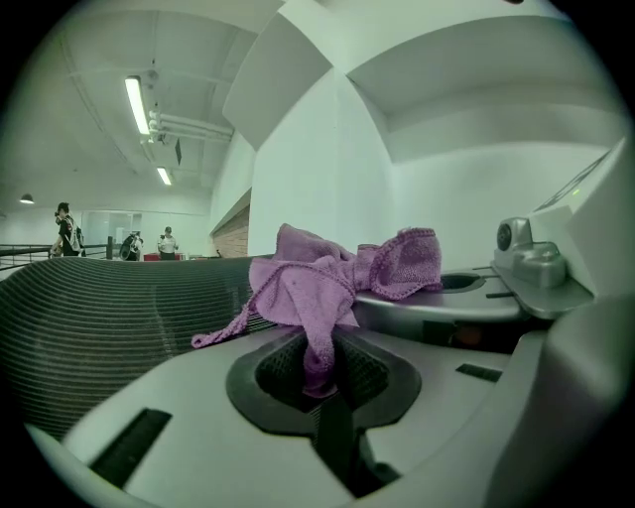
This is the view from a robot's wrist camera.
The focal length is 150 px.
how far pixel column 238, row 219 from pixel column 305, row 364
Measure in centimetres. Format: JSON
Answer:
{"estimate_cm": 162.8}
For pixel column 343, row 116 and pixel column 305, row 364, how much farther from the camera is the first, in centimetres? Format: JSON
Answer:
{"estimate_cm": 10.4}
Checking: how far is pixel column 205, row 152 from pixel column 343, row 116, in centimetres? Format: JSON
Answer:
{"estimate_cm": 356.6}
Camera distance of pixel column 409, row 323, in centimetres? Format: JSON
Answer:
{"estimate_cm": 6.5}
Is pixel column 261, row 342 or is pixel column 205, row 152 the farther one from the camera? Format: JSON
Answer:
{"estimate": "pixel column 205, row 152"}
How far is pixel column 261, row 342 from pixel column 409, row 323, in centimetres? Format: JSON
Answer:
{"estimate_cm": 7.8}
